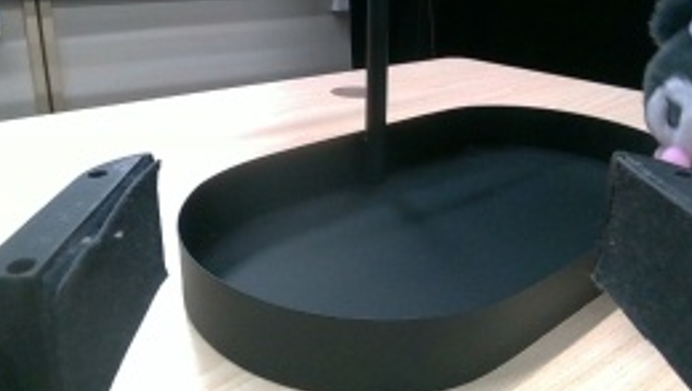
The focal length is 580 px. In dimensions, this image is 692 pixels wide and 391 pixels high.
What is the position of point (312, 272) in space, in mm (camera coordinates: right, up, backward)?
(-15, -34, -257)

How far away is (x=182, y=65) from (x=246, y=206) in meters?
1.278

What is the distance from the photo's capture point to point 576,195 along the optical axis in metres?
0.342

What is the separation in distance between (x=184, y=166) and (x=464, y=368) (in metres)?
0.245

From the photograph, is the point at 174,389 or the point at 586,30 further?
the point at 586,30

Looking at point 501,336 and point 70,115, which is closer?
point 501,336

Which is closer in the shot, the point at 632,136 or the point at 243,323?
the point at 243,323

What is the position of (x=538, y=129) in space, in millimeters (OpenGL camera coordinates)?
(134, 47, -404)

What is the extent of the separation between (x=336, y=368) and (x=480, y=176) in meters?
0.207

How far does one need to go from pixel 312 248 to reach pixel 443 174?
4.94 inches

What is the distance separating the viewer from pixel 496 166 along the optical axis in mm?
383

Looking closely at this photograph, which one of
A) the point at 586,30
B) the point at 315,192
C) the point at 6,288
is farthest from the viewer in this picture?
the point at 586,30

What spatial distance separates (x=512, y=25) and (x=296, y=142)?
89.0 centimetres

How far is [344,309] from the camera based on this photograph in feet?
0.766

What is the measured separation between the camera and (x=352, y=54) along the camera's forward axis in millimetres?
1625

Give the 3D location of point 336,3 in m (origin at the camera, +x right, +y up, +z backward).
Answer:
(-0.028, 0.551, -1.619)

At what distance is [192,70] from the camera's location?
148.3 centimetres

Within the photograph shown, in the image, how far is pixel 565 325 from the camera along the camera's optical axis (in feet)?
0.756

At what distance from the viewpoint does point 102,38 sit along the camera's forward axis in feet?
4.402

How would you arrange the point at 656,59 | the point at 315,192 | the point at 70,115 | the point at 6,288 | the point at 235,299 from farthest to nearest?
the point at 70,115 → the point at 315,192 → the point at 656,59 → the point at 235,299 → the point at 6,288

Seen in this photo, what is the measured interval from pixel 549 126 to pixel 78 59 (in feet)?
4.106

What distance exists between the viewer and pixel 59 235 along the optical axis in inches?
2.73

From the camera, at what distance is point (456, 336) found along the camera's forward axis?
188 millimetres
